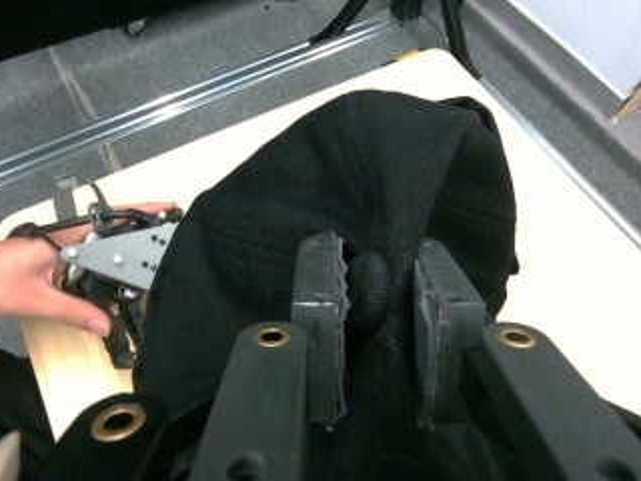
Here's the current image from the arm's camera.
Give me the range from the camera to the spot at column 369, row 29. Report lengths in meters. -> 1.47
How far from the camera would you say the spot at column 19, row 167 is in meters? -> 1.17
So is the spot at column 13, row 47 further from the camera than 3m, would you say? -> no
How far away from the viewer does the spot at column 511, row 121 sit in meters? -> 0.55
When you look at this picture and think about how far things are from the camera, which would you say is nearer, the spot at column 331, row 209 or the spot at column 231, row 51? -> spot at column 331, row 209
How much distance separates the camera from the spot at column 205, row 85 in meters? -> 1.33
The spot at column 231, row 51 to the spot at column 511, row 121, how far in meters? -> 1.12
